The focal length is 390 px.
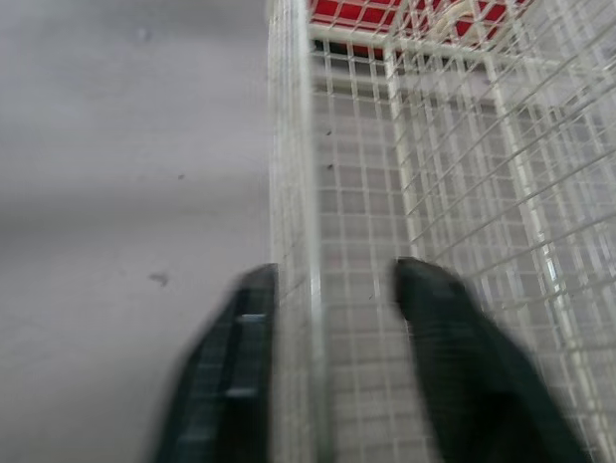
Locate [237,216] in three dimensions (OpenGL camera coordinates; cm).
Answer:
(-3.4, 0.7, -18.6)

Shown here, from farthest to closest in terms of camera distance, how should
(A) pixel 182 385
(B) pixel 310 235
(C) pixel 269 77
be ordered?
(C) pixel 269 77 > (B) pixel 310 235 > (A) pixel 182 385

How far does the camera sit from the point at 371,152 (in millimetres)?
201

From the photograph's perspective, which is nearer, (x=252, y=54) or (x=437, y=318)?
(x=437, y=318)

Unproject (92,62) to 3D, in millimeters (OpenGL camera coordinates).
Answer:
(-111, 87, -198)

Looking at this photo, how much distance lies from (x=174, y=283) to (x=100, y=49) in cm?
13.3

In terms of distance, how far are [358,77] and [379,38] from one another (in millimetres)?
23

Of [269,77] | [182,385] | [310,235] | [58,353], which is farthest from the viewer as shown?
[269,77]

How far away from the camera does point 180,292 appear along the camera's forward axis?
0.551 ft

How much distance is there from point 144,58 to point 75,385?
0.163 m

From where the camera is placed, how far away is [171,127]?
0.639 ft

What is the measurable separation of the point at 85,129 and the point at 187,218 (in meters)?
0.067

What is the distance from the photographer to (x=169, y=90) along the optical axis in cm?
20.2

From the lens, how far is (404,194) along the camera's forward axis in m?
0.189

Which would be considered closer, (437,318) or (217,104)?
(437,318)

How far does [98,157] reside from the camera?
18.1 centimetres

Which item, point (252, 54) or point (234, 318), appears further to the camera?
point (252, 54)

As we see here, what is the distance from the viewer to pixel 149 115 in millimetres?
195

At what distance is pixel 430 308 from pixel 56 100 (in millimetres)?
200

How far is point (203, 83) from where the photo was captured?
0.208 metres

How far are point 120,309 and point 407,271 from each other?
0.411ft

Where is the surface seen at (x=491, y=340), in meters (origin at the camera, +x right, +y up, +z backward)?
(0.032, -0.019, -0.068)

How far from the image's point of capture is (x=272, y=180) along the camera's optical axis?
196 mm
